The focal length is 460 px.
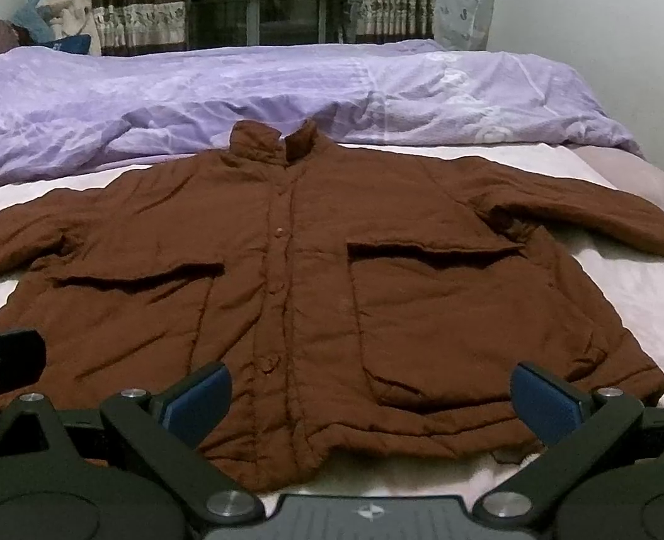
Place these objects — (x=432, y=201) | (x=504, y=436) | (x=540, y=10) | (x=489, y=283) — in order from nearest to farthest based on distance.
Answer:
(x=504, y=436) < (x=489, y=283) < (x=432, y=201) < (x=540, y=10)

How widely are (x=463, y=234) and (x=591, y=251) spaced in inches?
6.04

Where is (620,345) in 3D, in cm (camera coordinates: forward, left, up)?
(31.0, -21.9, -6.0)

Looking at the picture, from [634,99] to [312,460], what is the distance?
164.3cm

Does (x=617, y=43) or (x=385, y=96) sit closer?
(x=385, y=96)

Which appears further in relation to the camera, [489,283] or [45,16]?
[45,16]

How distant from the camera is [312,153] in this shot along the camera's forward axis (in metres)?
0.691

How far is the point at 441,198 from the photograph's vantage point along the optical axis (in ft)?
1.806

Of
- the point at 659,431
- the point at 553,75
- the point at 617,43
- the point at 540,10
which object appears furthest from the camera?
the point at 540,10

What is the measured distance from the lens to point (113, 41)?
2.193 meters

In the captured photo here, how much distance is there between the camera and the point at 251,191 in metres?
0.592

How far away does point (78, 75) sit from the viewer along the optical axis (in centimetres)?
143.3

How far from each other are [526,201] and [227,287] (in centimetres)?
32.4

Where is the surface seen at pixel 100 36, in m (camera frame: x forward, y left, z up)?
(2.165, 1.314, 1.271)

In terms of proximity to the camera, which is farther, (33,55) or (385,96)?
(33,55)

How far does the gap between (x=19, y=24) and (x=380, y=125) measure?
2473mm

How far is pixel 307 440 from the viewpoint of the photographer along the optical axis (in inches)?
10.43

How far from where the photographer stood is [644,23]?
1168 mm

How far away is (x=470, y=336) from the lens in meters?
0.341

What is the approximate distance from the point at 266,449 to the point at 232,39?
12.419 ft

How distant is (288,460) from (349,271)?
210 mm

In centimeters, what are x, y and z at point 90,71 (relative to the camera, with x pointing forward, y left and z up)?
(147.9, 91.3, 72.3)

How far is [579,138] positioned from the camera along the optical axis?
805 millimetres
